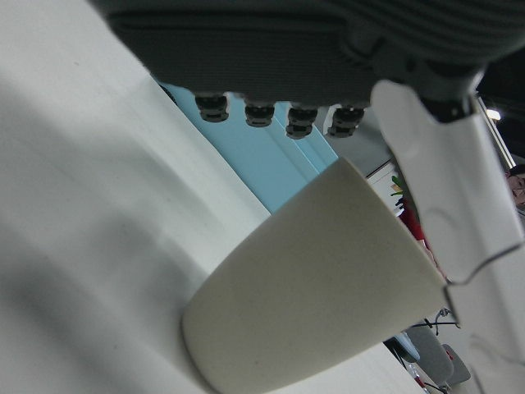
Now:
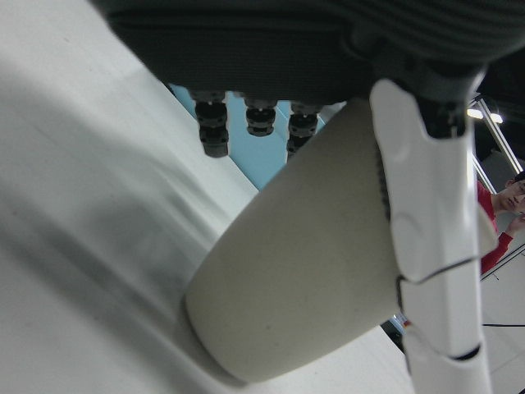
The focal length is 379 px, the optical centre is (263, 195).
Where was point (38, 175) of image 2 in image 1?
[62, 213]
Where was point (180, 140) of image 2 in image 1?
[182, 155]
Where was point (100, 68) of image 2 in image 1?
[108, 89]
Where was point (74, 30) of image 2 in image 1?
[83, 52]
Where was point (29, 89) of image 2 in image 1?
[48, 125]
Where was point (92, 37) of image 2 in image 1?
[99, 55]
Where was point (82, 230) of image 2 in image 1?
[100, 262]
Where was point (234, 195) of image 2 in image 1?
[233, 206]
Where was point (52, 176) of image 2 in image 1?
[73, 212]
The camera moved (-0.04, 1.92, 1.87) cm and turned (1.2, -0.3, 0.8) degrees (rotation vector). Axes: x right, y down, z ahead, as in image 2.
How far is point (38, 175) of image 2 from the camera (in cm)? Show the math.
In image 1: (62, 213)
Lens distortion: small
With the camera's turn undone = (62, 213) rotated by (-1.2, 0.3, -0.8) degrees = (65, 224)
Shift in y = 224 - 175 = 49 px
Pixels from centre = 224 - 195 = 29 px
Depth = (focal length * move down - pixels from centre * move ahead) / shift = (379 * 1.92 - 29 * 1.87) / 49 = (727.68 - 54.23) / 49 = 673.45 / 49 = 13.7 cm
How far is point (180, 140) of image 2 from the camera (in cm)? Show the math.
In image 1: (182, 155)
Lens distortion: small
With the camera's turn undone = (182, 155) rotated by (-1.2, 0.3, -0.8) degrees = (184, 164)
Shift in y = 164 - 140 = 24 px
Pixels from centre = 164 - 195 = -31 px
Depth = (focal length * move down - pixels from centre * move ahead) / shift = (379 * 1.92 - (-31) * 1.87) / 24 = (727.68 - (-57.97)) / 24 = 785.65 / 24 = 32.7 cm
